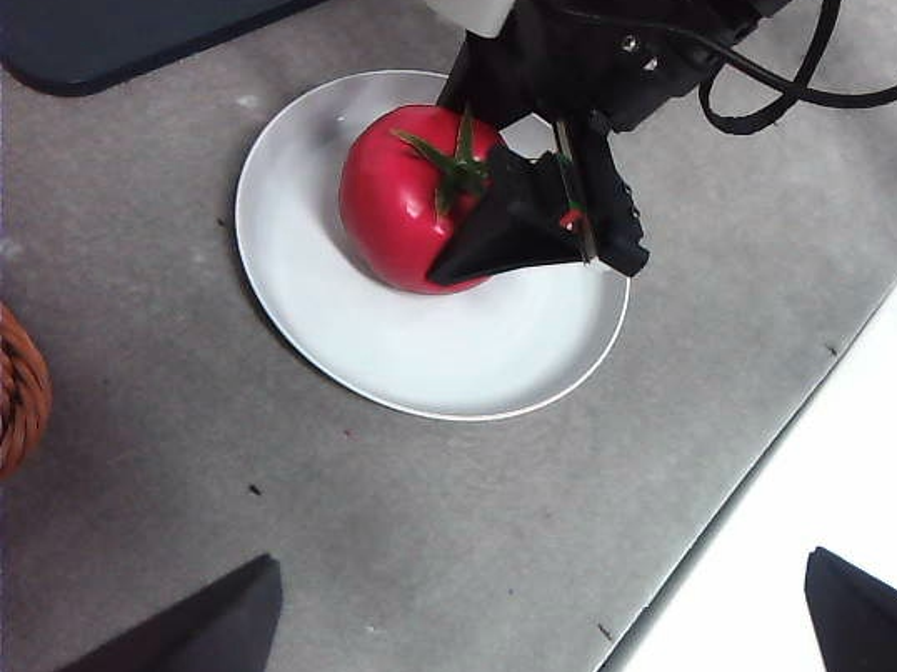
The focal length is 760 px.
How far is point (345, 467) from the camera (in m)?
0.317
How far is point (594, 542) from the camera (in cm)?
34.5
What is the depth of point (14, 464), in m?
0.226
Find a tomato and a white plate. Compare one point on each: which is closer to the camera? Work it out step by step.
Tomato: at (405, 197), depth ≈ 30.2 cm
White plate: at (494, 351), depth ≈ 35.8 cm
Comparison: 30.2 < 35.8
Closer to the camera: tomato
